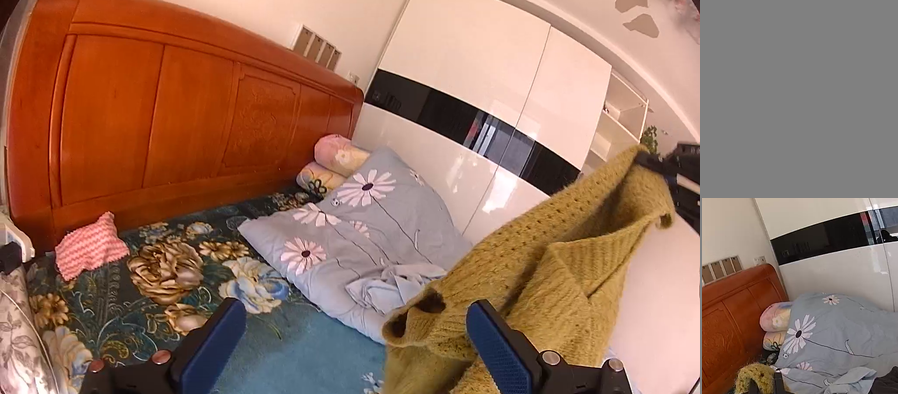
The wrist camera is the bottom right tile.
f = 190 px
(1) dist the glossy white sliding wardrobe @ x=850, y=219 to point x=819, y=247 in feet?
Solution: 1.3
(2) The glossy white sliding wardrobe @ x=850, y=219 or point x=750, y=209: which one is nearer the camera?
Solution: glossy white sliding wardrobe @ x=850, y=219
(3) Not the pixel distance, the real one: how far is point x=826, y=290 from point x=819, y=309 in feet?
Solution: 2.3
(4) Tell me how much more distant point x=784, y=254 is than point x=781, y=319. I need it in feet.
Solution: 2.3
